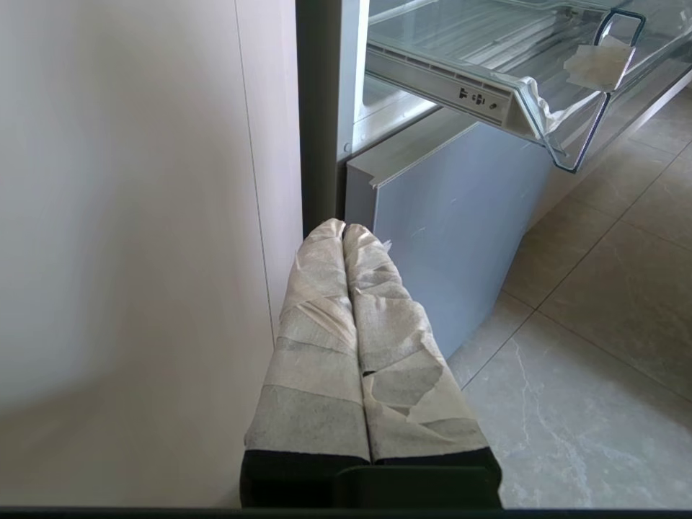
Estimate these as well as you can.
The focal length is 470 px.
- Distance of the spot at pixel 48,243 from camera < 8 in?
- No.
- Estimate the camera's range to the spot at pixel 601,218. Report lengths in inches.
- Depth: 69.1 in.
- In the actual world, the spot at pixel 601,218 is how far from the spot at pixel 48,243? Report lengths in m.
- Close to 1.793 m.
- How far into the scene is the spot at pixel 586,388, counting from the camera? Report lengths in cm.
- Roughly 129.0 cm from the viewpoint.
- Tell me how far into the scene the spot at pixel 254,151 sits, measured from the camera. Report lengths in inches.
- The spot at pixel 254,151 sits about 19.1 in away.
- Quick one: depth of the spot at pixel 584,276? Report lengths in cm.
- Maybe 156.3 cm.
